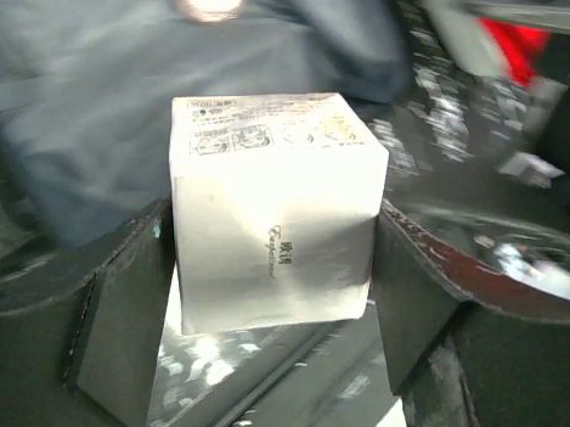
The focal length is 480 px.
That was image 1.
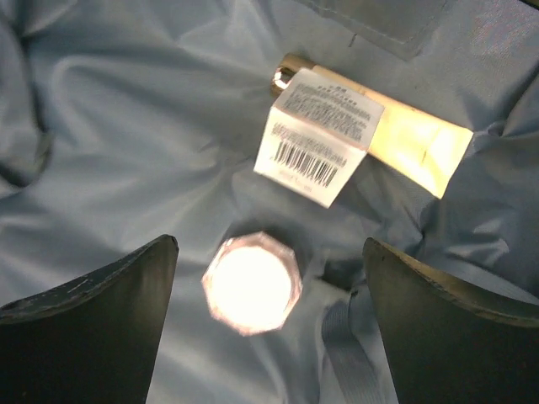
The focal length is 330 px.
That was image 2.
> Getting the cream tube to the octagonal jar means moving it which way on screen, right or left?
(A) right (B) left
B
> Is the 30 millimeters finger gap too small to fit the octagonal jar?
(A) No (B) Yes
B
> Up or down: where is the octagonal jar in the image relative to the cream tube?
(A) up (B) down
B
